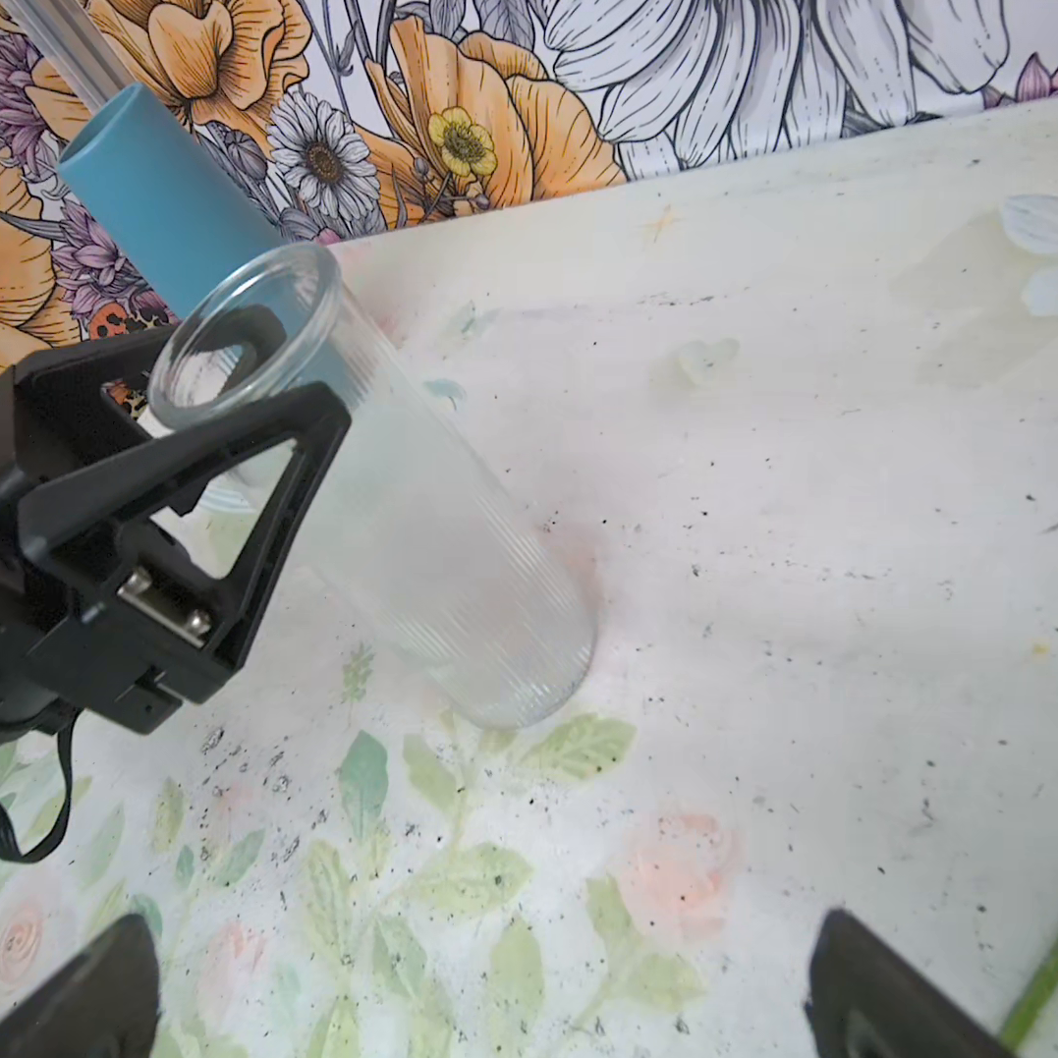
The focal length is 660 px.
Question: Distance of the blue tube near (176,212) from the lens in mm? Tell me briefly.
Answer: The blue tube near (176,212) sits about 394 mm away.

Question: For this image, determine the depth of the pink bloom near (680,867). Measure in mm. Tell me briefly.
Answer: 254 mm, roughly.

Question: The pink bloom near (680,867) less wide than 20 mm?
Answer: no

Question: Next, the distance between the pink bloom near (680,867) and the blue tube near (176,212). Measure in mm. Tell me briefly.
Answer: It comes to 424 mm.

